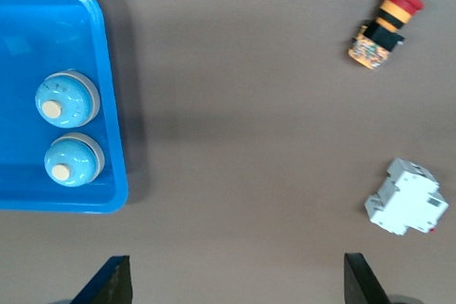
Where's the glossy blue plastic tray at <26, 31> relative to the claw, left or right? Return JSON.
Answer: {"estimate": "left"}
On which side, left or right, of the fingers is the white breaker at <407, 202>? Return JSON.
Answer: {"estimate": "right"}
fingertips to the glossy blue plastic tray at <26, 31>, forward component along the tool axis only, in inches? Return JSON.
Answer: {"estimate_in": 9.8}
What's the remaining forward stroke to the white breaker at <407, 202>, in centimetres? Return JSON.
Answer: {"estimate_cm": 23.4}
